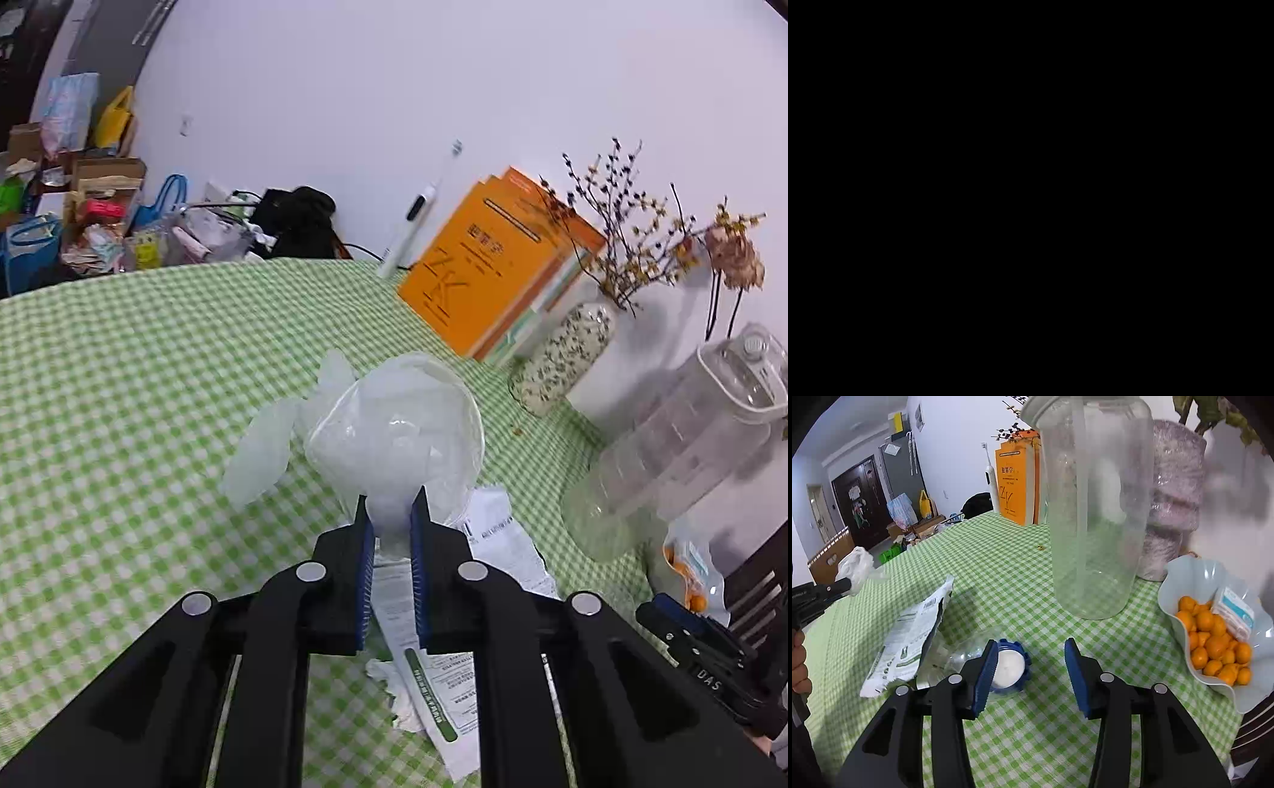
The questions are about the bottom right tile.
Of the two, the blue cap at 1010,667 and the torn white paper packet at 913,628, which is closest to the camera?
the blue cap
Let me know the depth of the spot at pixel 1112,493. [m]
0.120 m
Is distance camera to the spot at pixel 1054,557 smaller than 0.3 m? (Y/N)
Y
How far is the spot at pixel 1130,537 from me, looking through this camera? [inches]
5.8 in
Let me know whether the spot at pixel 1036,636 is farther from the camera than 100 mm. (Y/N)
Y
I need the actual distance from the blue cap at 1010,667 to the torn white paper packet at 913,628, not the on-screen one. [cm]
13.4 cm
